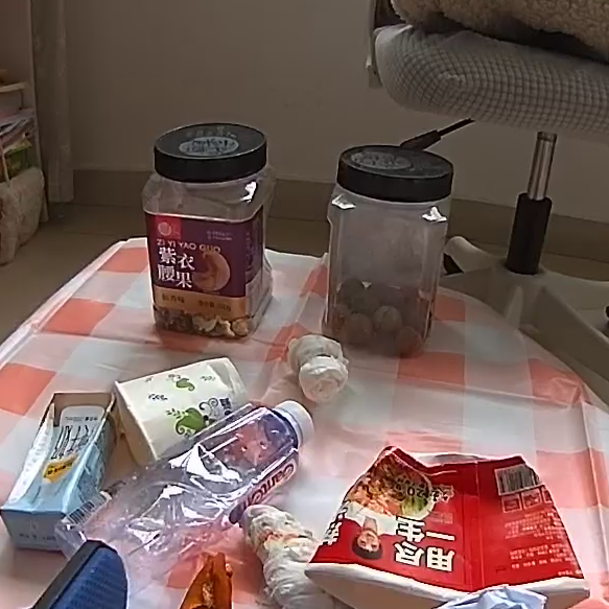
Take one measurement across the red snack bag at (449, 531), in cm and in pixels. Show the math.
Physical span ≈ 13.3 cm
Edge pixels: (323, 539), (563, 525)
Span in the image = √((563 − 323)² + (539 − 525)²) = 240 px
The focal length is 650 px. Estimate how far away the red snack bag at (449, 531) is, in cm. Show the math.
Distance = focal length × physical span / span in the image = 650 × 13.3 / 240 = 36.0 cm
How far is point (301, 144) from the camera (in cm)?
133.8
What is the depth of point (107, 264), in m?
0.65
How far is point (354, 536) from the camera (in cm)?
32.9
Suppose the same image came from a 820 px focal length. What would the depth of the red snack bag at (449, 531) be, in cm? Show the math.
Distance = focal length × physical span / span in the image = 820 × 13.3 / 240 = 45.4 cm
